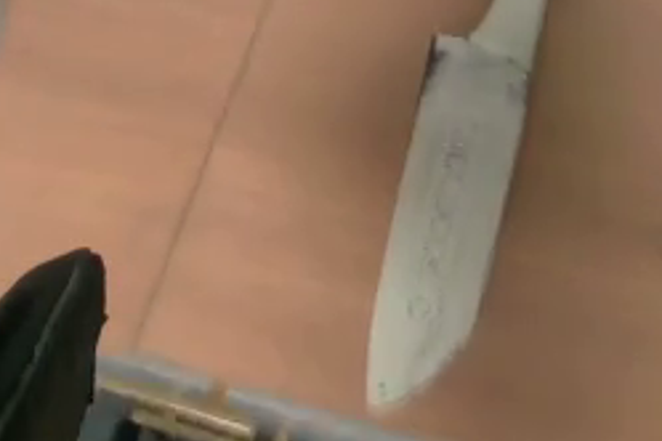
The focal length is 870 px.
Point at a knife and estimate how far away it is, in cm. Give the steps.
Pixel: (469, 126)
Edge pixels: (417, 104), (521, 128)
Apparent size = sqrt((521 - 417)^2 + (128 - 104)^2) = 107 px
True size: about 4.3 cm
Depth = focal length * true size / apparent size = 870 * 4.3 / 107 = 35.0 cm
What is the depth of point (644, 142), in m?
0.35
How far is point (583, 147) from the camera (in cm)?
34.9
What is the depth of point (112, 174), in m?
0.36
